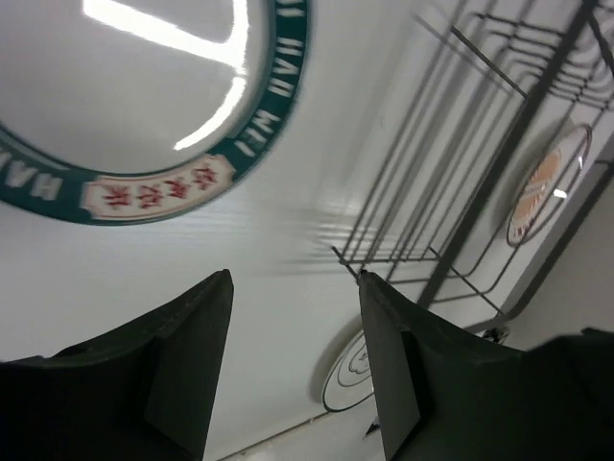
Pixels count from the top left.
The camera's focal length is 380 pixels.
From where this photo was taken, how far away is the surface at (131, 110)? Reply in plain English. The surface at (131, 110) has a depth from the camera of 7 inches.
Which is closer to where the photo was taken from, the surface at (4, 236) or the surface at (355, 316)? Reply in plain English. In this photo, of the surface at (4, 236) and the surface at (355, 316), the one closer to the camera is the surface at (4, 236).
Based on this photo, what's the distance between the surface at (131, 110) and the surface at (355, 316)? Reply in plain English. The Euclidean distance from the surface at (131, 110) to the surface at (355, 316) measures 13 inches.
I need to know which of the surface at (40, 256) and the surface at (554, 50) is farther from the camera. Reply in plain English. Out of the surface at (40, 256) and the surface at (554, 50), the one further from the camera is the surface at (554, 50).
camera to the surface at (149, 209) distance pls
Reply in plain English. The distance between the lens and the surface at (149, 209) is 8 inches.
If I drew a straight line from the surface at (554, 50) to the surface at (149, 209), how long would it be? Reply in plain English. The direct distance between the surface at (554, 50) and the surface at (149, 209) works out to 17 inches.
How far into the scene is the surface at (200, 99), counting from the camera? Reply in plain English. The surface at (200, 99) appears at a camera distance of 8 inches.
